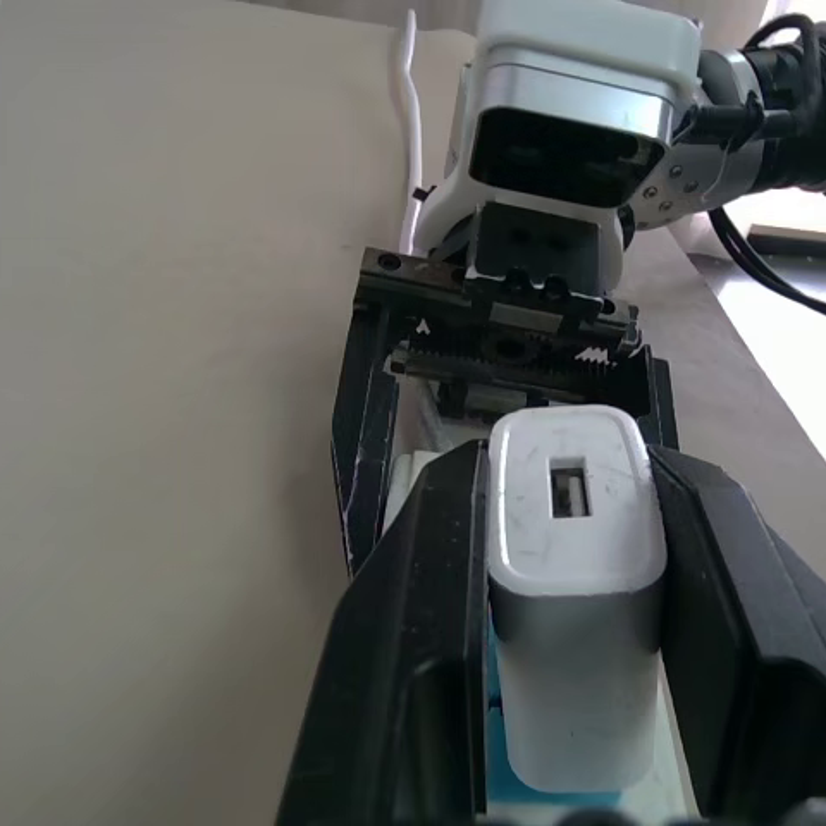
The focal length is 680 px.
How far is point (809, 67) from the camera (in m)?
0.245
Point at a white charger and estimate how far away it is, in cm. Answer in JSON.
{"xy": [573, 596], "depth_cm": 7.7}
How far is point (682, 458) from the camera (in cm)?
9.3
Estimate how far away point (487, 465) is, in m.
0.093
